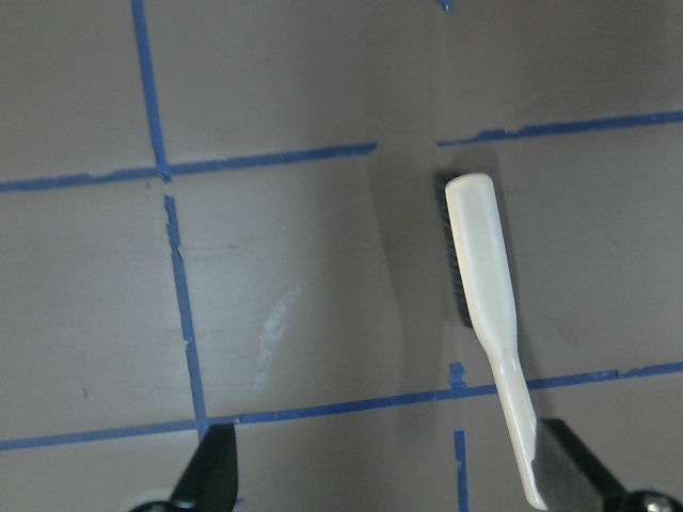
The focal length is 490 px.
<question>How far does the camera sit from the spot at (231, 413)?
a. 303 mm b. 464 mm c. 198 mm d. 129 mm</question>
<answer>b.</answer>
<question>How far does the camera sit from the spot at (29, 450)?
a. 463 mm b. 863 mm</question>
<answer>a.</answer>
<question>what is distance between the spot at (231, 413) and the spot at (29, 450)
a. 356 mm b. 1208 mm c. 656 mm d. 193 mm</question>
<answer>d.</answer>
<question>How far away from the viewer does the spot at (124, 319) sit?
a. 446 mm b. 205 mm</question>
<answer>a.</answer>
<question>What distance is the spot at (170, 150) from the camera at?
a. 424 mm b. 802 mm c. 1516 mm d. 2866 mm</question>
<answer>a.</answer>
<question>What depth would a depth sensor at the camera report for the spot at (106, 143)?
a. 421 mm b. 236 mm</question>
<answer>a.</answer>
<question>What's the depth to the spot at (337, 35)?
a. 798 mm b. 215 mm c. 414 mm</question>
<answer>c.</answer>
